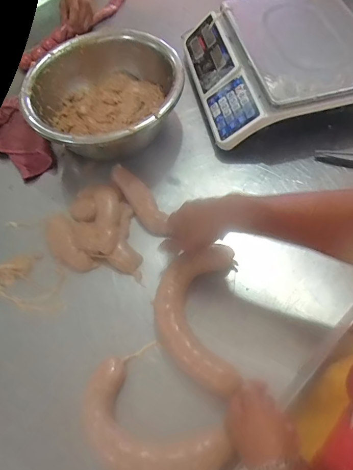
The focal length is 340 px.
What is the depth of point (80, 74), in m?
0.590
